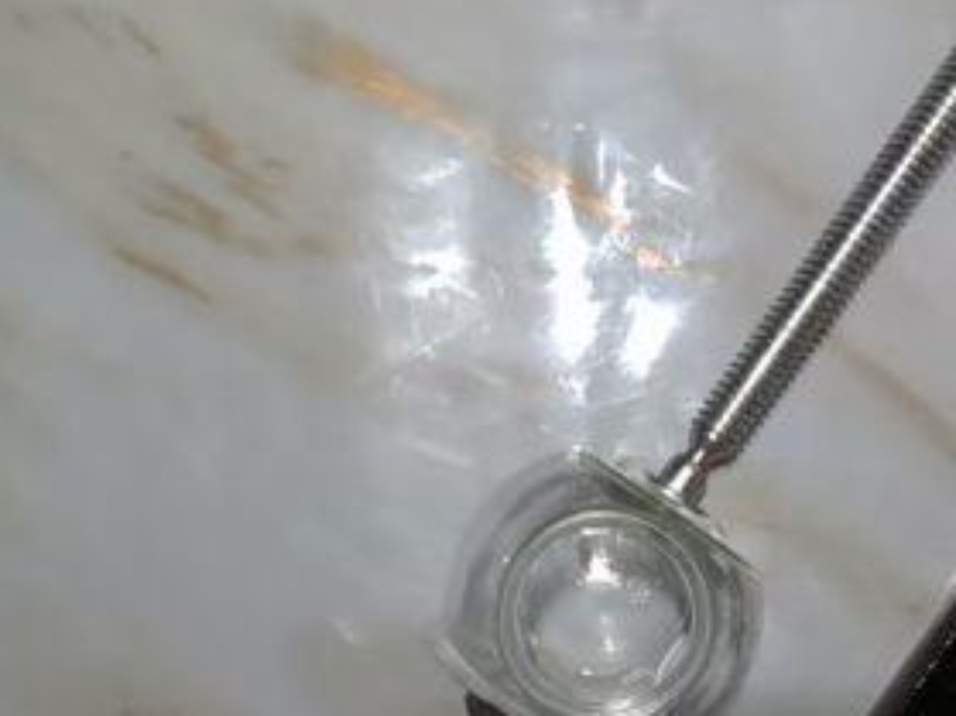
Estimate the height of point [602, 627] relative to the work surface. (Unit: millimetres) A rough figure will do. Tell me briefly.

It's 0 millimetres up.

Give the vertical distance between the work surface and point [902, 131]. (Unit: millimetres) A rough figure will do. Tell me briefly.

It's 20 millimetres up.

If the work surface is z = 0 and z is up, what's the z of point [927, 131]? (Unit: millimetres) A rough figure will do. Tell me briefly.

It's 22 millimetres up.

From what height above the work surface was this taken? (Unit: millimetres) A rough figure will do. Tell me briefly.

The camera is at 424 millimetres.

